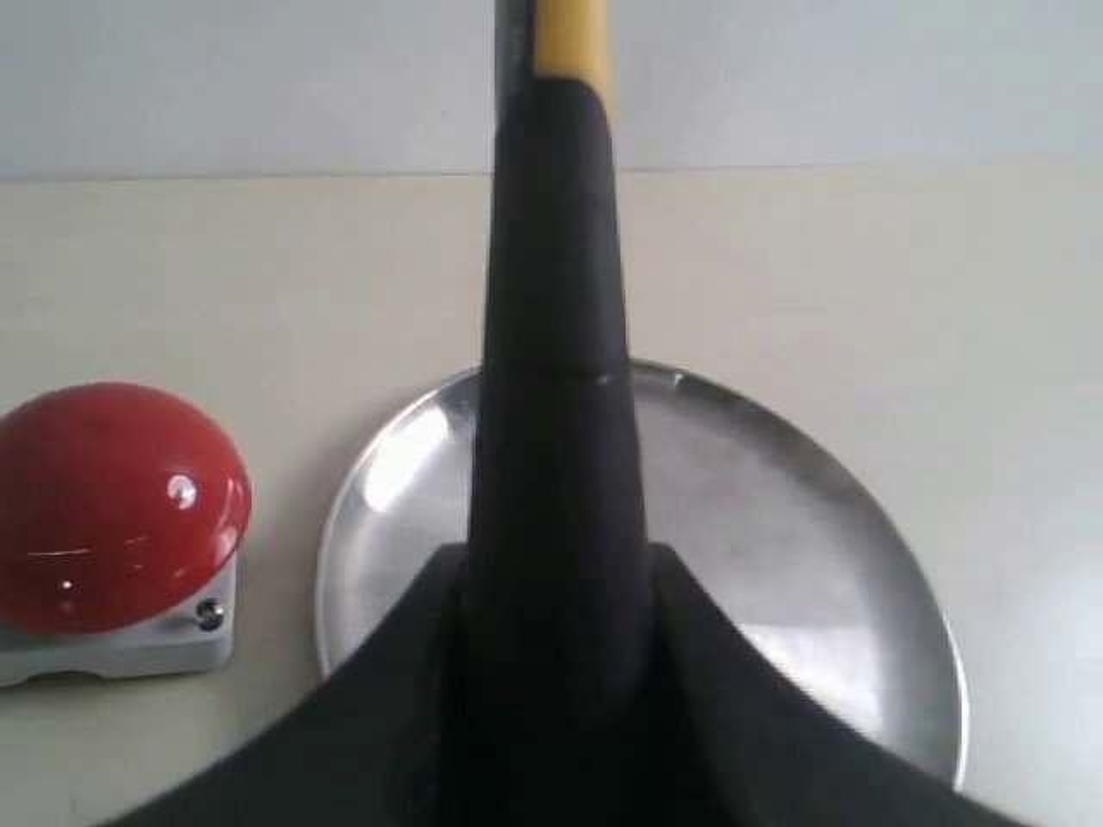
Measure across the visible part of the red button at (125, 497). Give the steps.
True size ≈ 9.8 cm
Edge pixels: (125, 383), (125, 677)
Apparent size = 677 - 383 = 294 px
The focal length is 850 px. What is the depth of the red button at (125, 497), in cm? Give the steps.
Distance from the camera = focal length × true size / apparent size = 850 × 9.8 / 294 = 28.3 cm
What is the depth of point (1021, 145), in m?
0.747
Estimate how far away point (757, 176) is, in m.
0.664
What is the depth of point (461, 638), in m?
0.088
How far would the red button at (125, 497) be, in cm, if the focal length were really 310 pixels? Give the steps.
Distance from the camera = focal length × true size / apparent size = 310 × 9.8 / 294 = 10.3 cm
